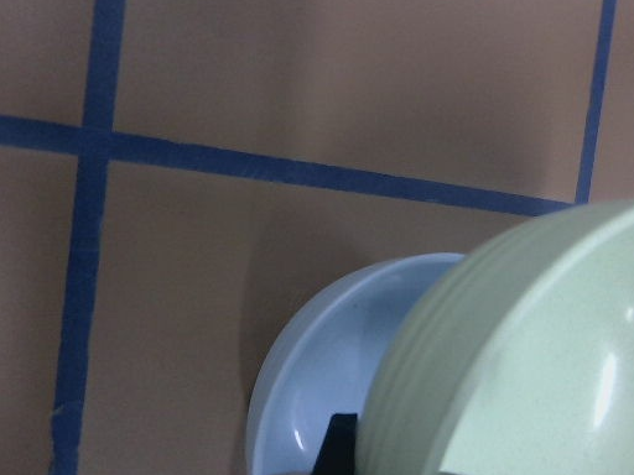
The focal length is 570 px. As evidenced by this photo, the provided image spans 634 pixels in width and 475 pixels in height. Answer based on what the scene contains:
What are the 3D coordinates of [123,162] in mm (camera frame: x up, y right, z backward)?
(26, -68, -203)

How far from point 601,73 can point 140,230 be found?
0.244 m

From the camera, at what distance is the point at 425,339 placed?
0.395 ft

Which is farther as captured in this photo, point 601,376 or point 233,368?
point 233,368

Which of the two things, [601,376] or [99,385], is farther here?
[99,385]

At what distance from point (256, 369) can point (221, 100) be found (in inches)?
4.16

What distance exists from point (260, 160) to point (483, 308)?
0.132 meters

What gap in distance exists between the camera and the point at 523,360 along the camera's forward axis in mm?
162

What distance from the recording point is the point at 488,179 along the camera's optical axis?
27.3 centimetres

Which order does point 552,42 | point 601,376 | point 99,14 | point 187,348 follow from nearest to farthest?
1. point 601,376
2. point 99,14
3. point 187,348
4. point 552,42

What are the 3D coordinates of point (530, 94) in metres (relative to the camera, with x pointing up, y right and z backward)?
(0.069, 0.104, -0.279)

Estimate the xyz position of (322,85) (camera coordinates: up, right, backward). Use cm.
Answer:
(6.1, 0.2, -23.2)

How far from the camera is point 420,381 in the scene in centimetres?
11.4

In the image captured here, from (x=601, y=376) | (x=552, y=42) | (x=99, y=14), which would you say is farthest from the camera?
(x=552, y=42)

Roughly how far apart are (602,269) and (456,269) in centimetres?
4.8

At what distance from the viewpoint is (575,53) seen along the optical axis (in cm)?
28.9

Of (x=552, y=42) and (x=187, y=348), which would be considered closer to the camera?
(x=187, y=348)

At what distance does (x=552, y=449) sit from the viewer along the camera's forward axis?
171mm

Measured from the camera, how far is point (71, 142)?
195 mm

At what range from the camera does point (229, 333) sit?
0.224m

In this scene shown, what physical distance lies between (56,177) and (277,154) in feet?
0.264

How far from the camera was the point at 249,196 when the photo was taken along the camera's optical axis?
22.3 cm

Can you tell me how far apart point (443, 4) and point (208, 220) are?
14.1 centimetres
